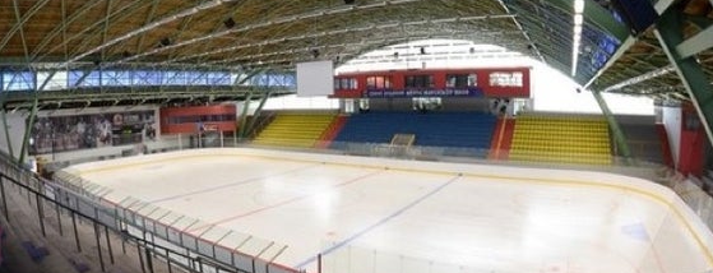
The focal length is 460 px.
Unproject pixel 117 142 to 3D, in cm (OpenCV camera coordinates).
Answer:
(-1959, 47, 3663)

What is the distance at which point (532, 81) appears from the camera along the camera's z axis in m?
32.8

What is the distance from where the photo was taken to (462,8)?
2551cm

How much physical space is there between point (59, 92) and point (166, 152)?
8.19m

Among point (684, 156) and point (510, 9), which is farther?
point (684, 156)

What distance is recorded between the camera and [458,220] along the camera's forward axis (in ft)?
56.4

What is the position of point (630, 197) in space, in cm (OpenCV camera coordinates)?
(1174, 260, 2088)

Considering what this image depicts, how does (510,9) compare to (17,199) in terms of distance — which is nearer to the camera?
(17,199)

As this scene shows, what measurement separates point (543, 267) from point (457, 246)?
2449 millimetres

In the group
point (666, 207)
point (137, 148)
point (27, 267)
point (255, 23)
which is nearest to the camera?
point (27, 267)

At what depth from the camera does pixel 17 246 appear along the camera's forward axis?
596 cm

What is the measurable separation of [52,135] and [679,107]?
40587 millimetres

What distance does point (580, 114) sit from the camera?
1315 inches

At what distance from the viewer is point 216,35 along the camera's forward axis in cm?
2438

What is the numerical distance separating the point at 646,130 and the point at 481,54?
18.7m

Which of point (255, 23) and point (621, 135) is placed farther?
point (621, 135)

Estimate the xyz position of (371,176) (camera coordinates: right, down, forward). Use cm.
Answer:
(83, 228, 2648)

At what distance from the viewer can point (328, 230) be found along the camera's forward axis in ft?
51.3

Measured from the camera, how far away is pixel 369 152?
29.9 meters

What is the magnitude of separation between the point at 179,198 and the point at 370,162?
41.6ft

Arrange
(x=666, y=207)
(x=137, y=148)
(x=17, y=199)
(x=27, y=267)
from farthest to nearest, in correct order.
(x=137, y=148), (x=666, y=207), (x=17, y=199), (x=27, y=267)

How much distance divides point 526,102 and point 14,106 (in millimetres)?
36485

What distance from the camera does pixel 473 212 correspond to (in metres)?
18.4
